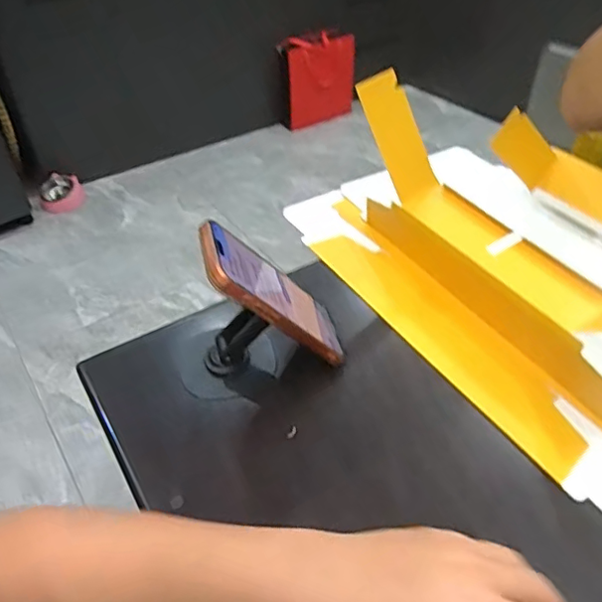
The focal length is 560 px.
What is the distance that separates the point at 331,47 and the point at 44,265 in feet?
4.55

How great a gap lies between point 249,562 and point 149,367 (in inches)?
10.45

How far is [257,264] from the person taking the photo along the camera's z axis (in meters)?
0.47

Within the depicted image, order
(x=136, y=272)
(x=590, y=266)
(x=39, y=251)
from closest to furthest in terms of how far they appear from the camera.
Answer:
1. (x=590, y=266)
2. (x=136, y=272)
3. (x=39, y=251)

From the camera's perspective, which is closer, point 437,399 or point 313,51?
point 437,399

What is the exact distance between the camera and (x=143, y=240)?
6.692 ft

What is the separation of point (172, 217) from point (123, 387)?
1712 millimetres

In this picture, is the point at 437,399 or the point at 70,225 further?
the point at 70,225

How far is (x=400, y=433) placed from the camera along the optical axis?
1.503ft

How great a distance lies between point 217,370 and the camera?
0.51 meters

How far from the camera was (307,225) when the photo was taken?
0.68 meters

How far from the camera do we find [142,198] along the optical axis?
7.626 feet

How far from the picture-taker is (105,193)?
2.35 meters

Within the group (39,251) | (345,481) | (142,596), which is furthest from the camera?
(39,251)

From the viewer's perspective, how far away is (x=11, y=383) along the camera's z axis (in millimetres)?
1546

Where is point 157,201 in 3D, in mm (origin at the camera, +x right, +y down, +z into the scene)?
(-598, -416, 2321)

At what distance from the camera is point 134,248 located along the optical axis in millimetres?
1994

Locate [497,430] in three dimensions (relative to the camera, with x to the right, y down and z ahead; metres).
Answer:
(0.159, 0.105, 0.452)

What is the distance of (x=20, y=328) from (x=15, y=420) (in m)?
0.41

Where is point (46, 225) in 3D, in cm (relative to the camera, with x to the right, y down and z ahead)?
(-99.7, -29.3, 218.0)

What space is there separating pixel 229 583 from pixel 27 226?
2.19 m

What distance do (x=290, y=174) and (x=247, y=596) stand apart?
2307 millimetres

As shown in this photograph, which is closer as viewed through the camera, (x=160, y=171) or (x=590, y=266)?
(x=590, y=266)
